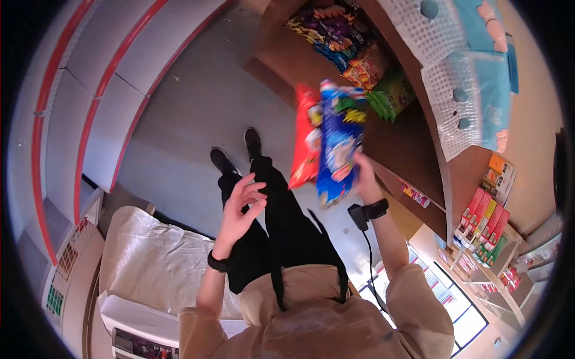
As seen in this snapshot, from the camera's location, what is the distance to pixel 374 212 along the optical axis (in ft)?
1.306

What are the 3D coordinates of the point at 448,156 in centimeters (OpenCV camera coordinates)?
(21.5, -2.3, 17.6)

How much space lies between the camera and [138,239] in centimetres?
72.5

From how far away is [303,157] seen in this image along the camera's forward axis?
1.122 feet

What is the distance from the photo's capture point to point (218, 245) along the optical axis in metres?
0.341

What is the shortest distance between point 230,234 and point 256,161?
0.716 meters

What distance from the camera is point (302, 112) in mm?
334

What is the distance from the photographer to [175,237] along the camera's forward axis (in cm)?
99.2

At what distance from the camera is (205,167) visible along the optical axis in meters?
1.058

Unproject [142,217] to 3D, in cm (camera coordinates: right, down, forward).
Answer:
(-90.0, 27.3, 87.0)

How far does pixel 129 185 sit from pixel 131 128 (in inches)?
19.61

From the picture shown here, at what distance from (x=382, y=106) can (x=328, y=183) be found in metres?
0.458

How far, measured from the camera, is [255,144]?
1071 millimetres

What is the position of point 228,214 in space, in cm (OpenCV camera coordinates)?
(-11.5, 7.9, 34.6)

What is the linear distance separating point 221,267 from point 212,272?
0.025 m

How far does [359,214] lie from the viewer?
0.418 m

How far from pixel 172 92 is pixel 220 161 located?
520 mm

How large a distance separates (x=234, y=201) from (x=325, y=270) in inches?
12.08
